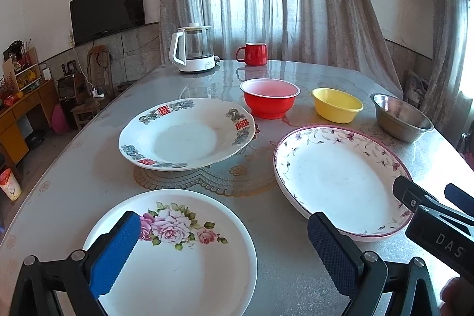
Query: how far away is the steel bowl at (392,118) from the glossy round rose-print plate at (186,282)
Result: 42.7 centimeters
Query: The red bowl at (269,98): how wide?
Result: 9.2 centimeters
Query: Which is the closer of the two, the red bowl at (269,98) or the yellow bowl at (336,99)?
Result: the red bowl
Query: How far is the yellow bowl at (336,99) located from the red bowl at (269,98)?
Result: 19.6 centimeters
